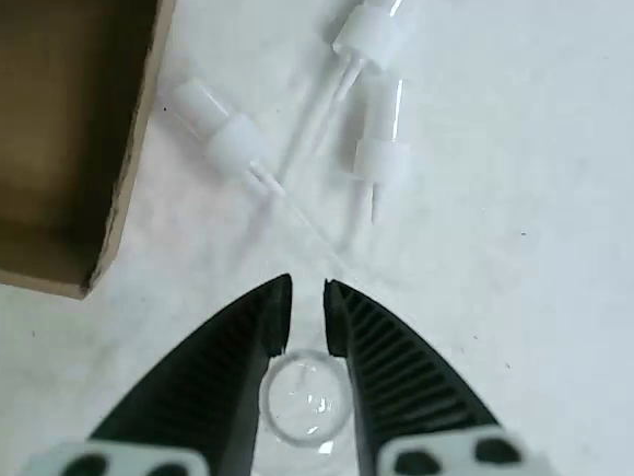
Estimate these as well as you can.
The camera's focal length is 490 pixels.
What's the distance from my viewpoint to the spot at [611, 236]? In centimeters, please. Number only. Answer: 22.9
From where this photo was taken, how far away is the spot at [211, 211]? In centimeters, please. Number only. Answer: 20.9
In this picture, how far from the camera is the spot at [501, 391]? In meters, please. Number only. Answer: 0.236
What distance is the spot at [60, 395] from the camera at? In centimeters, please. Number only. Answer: 21.5
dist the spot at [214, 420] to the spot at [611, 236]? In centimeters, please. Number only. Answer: 21.3
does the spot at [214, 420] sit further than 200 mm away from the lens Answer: No
